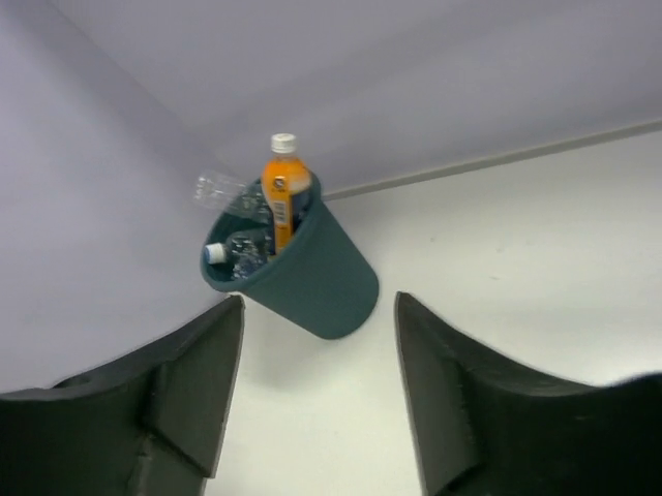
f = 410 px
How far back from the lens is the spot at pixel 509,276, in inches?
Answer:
Approx. 23.7 in
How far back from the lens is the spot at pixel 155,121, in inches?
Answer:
Approx. 36.6 in
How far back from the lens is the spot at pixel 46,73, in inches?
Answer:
Approx. 30.1 in
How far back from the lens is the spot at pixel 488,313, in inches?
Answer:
Approx. 23.1 in
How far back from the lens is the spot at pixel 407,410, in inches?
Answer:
Approx. 22.6 in
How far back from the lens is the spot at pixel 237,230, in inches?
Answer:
Approx. 27.9 in
